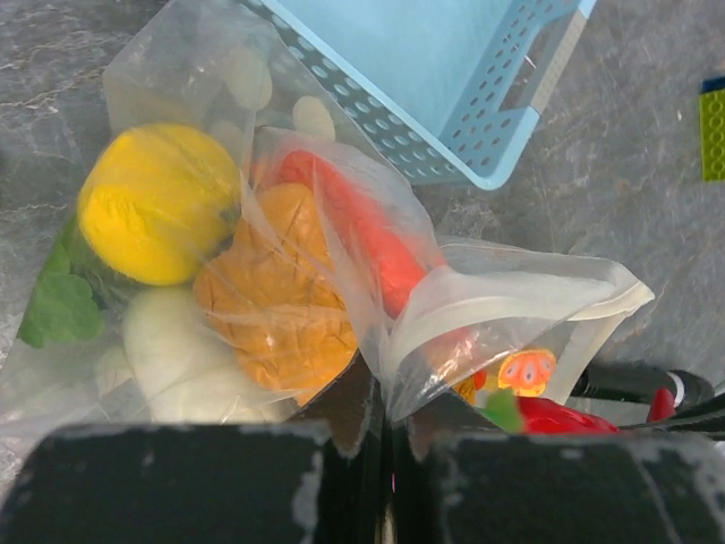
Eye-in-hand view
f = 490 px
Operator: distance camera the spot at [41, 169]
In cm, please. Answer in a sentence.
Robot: The spot at [41, 169] lies at roughly 25.6 cm from the camera.
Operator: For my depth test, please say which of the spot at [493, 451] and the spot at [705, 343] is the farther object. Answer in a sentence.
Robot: Between the spot at [493, 451] and the spot at [705, 343], the more distant from the lens is the spot at [705, 343].
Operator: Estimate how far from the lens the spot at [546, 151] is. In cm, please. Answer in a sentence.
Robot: Seen from the camera, the spot at [546, 151] lies at a depth of 41.2 cm.
